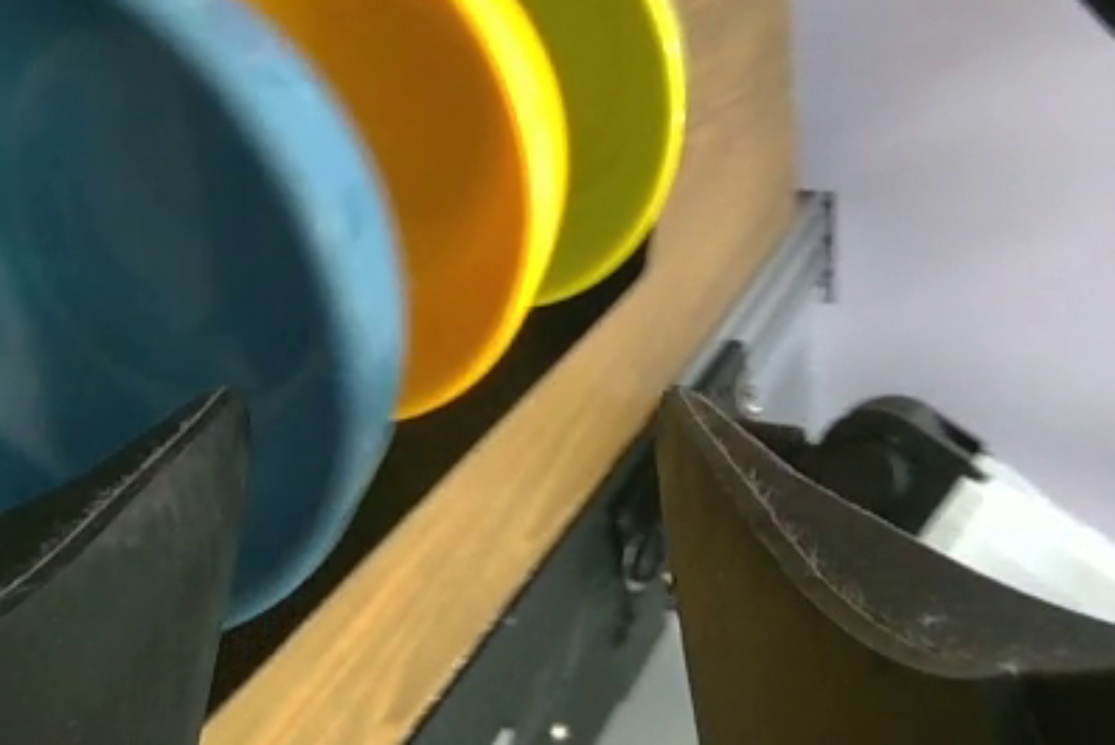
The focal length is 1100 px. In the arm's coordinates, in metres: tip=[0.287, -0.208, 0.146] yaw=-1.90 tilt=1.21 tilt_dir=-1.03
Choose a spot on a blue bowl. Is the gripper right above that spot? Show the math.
Blue bowl: at (124, 192)
Going straight down, the gripper lands at: (329, 399)
Offset right in the image: about 0.007 m, ignoring height (the point only appears left of the landing spot because of the viewpoint)
Offset up in the image: about 0.030 m
Image right, in the arm's axes = (cos(yaw), sin(yaw)) = (cos(-1.90), sin(-1.90)) = (-0.323, -0.946)
Image up, in the arm's axes = (-sin(yaw), cos(yaw)) = (0.946, -0.323)
Move = offset right * image right + offset up * image up = 0.007 * (-0.323, -0.946) + 0.030 * (0.946, -0.323) = (0.026, -0.016) m
Goal = tip + move = (0.287, -0.208) + (0.026, -0.016) = (0.313, -0.224) m
Distance to move = sqrt(0.026^2 + (-0.016)^2) = 0.031 m
Lined up (within 0.02 m)? 0.031 >= 0.02, so no
